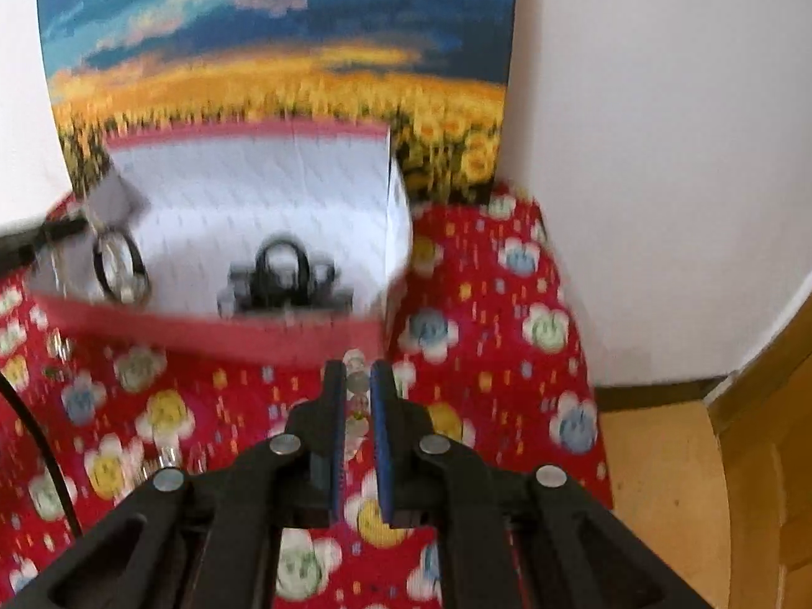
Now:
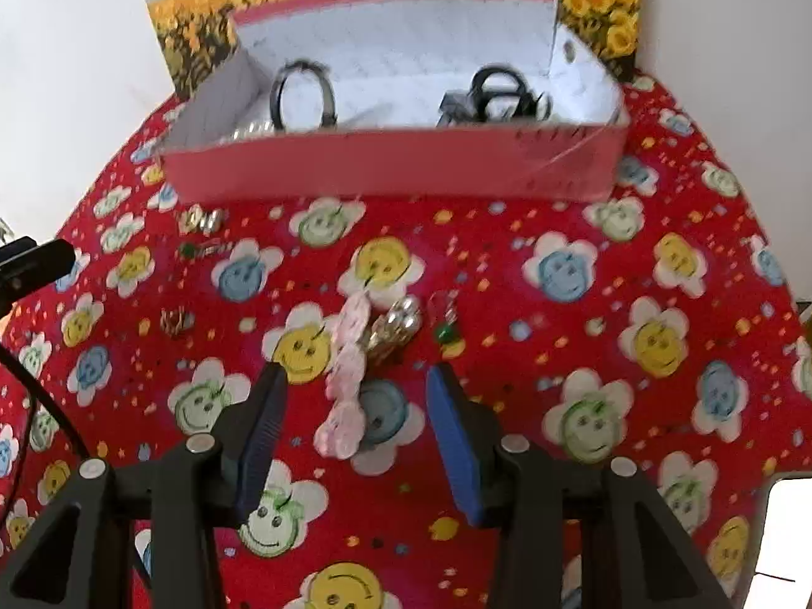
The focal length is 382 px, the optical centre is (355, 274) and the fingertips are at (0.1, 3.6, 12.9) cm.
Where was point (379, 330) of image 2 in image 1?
[148, 471]
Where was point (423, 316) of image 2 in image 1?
[184, 463]
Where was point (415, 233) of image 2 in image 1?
[195, 390]
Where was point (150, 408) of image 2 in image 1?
[19, 491]
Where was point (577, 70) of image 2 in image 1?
[398, 216]
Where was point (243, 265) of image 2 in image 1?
[80, 393]
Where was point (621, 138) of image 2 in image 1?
[383, 318]
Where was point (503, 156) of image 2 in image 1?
[259, 340]
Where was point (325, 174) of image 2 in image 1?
[136, 332]
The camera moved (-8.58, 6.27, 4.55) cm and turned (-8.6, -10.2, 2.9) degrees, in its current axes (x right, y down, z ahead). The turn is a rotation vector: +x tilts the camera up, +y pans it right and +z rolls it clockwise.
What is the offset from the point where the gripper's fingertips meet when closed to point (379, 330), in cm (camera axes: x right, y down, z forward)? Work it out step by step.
Same point in image 1: (148, 471)
Lens distortion: too large to triangulate
Depth ~ 15.4 cm
Right of the camera = (x - centre x) * depth / focal length = (379 - 355) * 15.4 / 382 = 1.0 cm
Down from the camera = (y - centre y) * depth / focal length = (330 - 274) * 15.4 / 382 = 2.3 cm
Offset = (right, down, depth) - fingertips = (1.0, 2.3, 15.4) - (0.1, 3.6, 12.9) = (0.9, -1.3, 2.5) cm
If I closed now, would that point be between the fingertips? no
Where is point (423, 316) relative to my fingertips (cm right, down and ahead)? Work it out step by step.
Same point in image 1: (184, 463)
Lens distortion: too large to triangulate
Depth ~ 16.2 cm
Right of the camera = (x - centre x) * depth / focal length = (423 - 355) * 16.2 / 382 = 2.9 cm
Down from the camera = (y - centre y) * depth / focal length = (316 - 274) * 16.2 / 382 = 1.8 cm
Offset = (right, down, depth) - fingertips = (2.9, 1.8, 16.2) - (0.1, 3.6, 12.9) = (2.8, -1.8, 3.3) cm
If I closed now, would that point be between the fingertips? no
